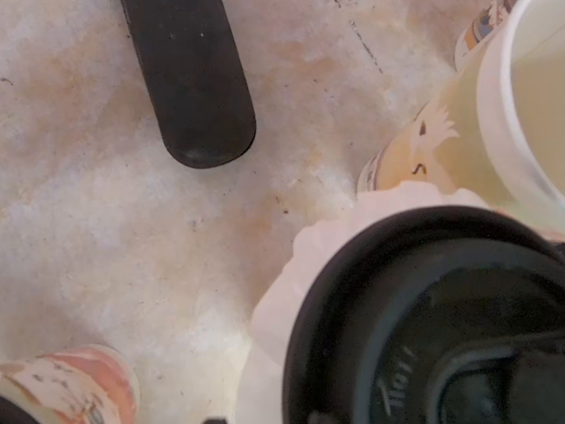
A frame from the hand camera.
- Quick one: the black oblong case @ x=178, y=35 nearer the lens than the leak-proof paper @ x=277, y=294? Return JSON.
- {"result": false}
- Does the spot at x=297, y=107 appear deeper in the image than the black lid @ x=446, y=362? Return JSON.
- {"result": true}
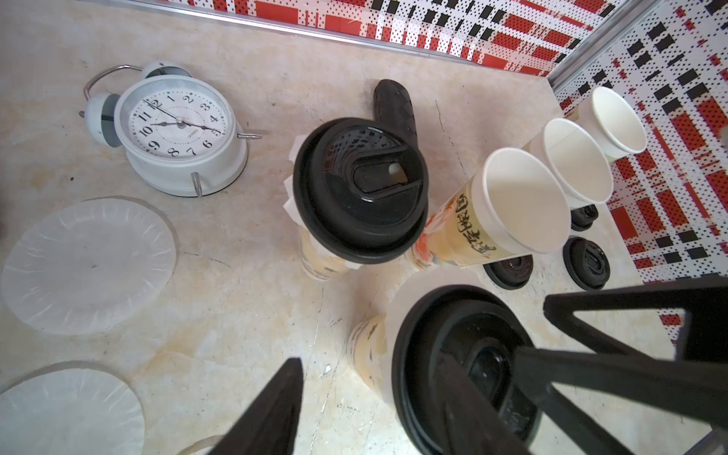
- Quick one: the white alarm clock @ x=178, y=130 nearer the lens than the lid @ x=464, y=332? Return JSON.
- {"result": false}
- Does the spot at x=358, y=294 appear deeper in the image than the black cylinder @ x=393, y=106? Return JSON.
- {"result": false}
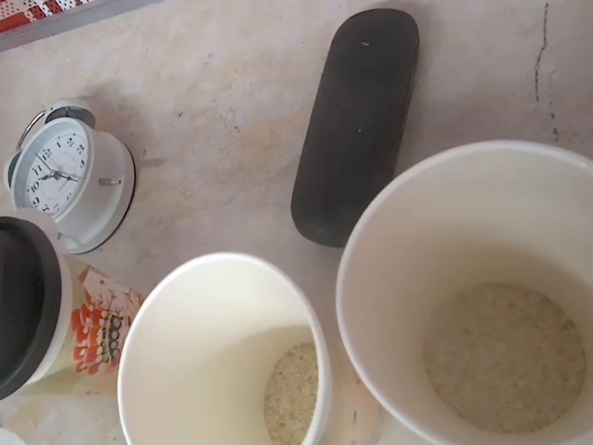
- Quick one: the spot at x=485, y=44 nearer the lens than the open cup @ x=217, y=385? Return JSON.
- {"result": false}
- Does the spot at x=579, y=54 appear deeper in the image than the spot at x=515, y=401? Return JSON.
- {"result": true}
